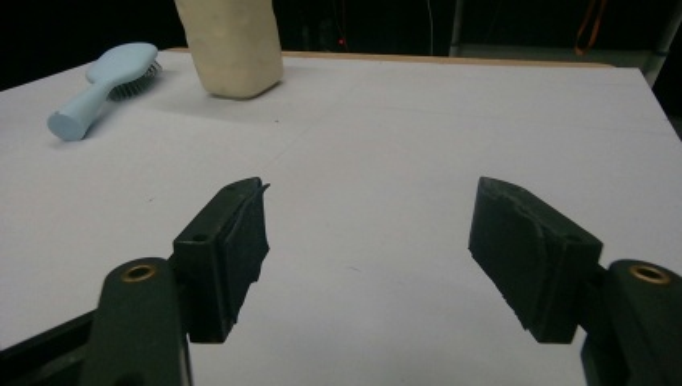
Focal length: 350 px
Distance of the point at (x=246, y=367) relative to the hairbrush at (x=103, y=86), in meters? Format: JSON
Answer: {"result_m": 0.387}
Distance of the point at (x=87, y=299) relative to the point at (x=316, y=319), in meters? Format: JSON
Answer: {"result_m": 0.121}
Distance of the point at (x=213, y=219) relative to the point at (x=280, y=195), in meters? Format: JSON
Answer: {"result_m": 0.164}
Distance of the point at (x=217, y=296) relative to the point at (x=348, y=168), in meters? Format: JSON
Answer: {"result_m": 0.198}
